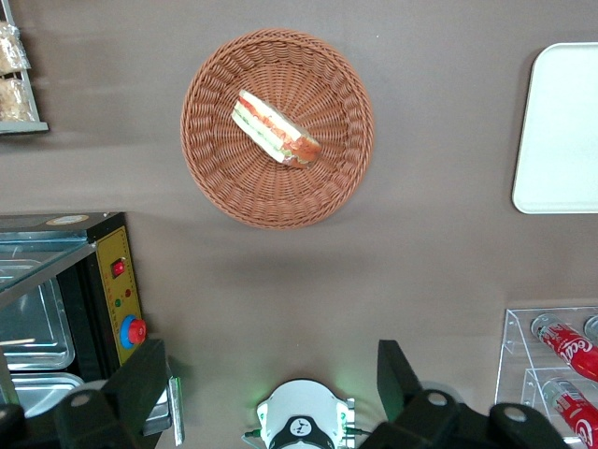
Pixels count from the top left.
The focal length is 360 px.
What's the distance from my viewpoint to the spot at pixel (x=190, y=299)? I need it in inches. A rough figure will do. Approx. 27 in
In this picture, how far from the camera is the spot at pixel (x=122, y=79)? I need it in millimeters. Approx. 580 mm
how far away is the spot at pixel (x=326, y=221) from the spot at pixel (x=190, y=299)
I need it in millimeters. Approx. 301 mm
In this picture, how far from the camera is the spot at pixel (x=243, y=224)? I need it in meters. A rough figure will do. Approx. 0.64 m
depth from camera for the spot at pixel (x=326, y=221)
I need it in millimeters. Approx. 639 mm
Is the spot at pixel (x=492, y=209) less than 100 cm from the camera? Yep
